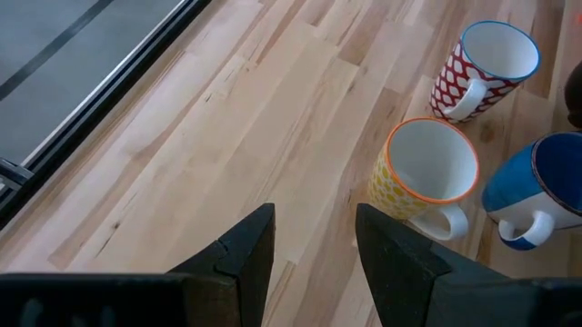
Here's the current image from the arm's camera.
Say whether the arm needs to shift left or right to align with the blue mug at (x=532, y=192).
Horizontally, the blue mug at (x=532, y=192) is offset from the gripper to the right.
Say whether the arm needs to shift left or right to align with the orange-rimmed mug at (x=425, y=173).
Horizontally, the orange-rimmed mug at (x=425, y=173) is offset from the gripper to the right.
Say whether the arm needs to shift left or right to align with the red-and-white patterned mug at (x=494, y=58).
Horizontally, the red-and-white patterned mug at (x=494, y=58) is offset from the gripper to the right.
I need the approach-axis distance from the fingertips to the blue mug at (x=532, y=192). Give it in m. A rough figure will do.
Along the tool axis, the blue mug at (x=532, y=192) sits beyond the tool tip by 0.15 m.
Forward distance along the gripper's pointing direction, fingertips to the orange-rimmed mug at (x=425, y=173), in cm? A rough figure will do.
Measured along the approach axis, the fingertips are short of the orange-rimmed mug at (x=425, y=173) by 22 cm.
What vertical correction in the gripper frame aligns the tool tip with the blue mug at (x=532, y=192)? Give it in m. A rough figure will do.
The up/down offset of the blue mug at (x=532, y=192) from the tool axis, in the tool frame, is 0.06 m down.
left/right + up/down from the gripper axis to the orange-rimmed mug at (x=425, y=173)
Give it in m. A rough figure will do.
In the tool frame, pointing the fingers straight at the orange-rimmed mug at (x=425, y=173) calls for a shift of 0.14 m to the right and 0.07 m down.
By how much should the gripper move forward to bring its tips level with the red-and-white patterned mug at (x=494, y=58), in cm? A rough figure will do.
In the pointing direction, the distance still to close between the jaws and the red-and-white patterned mug at (x=494, y=58) is 26 cm.
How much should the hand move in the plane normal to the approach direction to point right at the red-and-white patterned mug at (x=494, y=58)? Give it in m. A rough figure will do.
Aligning the claw with the red-and-white patterned mug at (x=494, y=58) in the end effector's frame takes 0.22 m to the right and 0.06 m up.
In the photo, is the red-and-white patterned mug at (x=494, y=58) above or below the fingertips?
The red-and-white patterned mug at (x=494, y=58) appears above the fingertips in the photo.
